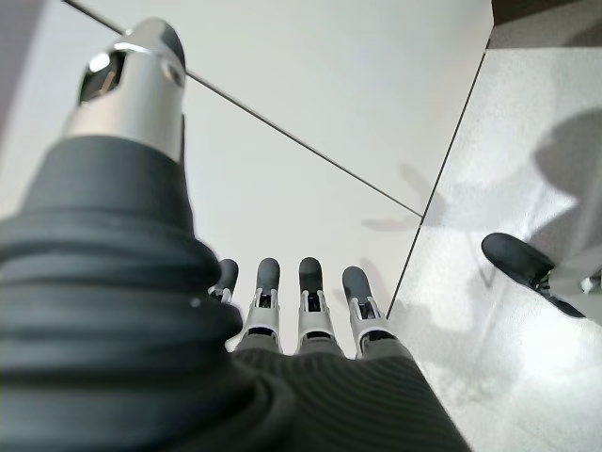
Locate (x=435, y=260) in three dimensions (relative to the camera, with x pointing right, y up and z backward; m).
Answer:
(0.337, -0.113, -0.653)

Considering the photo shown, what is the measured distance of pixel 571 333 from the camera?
0.521m

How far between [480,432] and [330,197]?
589 millimetres

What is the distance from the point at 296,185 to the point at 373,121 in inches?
5.81

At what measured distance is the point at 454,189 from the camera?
25.45 inches

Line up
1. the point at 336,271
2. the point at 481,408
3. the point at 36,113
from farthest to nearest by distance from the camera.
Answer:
the point at 481,408
the point at 336,271
the point at 36,113

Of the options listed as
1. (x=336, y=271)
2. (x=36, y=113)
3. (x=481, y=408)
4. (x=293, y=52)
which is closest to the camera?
(x=36, y=113)

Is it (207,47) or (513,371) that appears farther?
(513,371)

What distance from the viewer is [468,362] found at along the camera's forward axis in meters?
0.599

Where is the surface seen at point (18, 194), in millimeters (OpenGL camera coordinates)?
(-128, 7, -146)

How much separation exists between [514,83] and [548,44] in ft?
0.282

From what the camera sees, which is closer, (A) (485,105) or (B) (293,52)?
(B) (293,52)

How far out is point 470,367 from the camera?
595 millimetres

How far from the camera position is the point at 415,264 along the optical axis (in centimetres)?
67.2

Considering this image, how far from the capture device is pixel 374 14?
0.307 meters

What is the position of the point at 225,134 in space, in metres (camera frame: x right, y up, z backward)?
(-0.042, 0.056, -0.220)

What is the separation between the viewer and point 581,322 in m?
0.516

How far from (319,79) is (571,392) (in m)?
0.672

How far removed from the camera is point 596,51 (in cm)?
54.6

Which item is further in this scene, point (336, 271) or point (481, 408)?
point (481, 408)

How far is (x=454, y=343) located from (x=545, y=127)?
0.458 m

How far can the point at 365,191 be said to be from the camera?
1.324ft

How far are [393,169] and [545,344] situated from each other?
43.6 centimetres
